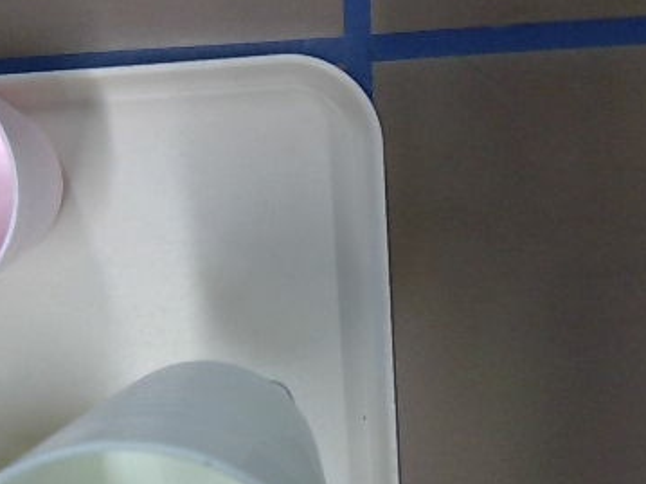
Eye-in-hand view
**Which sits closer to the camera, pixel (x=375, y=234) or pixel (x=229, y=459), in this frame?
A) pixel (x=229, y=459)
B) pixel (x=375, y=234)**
A) pixel (x=229, y=459)

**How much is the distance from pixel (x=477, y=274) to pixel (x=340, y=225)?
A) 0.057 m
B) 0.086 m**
A) 0.057 m

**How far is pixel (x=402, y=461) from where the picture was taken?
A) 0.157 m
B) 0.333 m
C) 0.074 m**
B) 0.333 m

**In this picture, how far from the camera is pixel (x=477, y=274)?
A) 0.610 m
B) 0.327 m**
B) 0.327 m

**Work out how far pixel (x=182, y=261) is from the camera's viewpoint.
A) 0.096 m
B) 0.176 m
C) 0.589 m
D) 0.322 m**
D) 0.322 m

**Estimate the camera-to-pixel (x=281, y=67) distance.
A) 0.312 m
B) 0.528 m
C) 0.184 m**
A) 0.312 m

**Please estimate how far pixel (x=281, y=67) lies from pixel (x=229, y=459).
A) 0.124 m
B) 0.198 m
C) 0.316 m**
B) 0.198 m

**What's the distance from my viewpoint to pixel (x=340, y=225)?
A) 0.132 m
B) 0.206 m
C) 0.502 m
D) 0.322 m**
D) 0.322 m

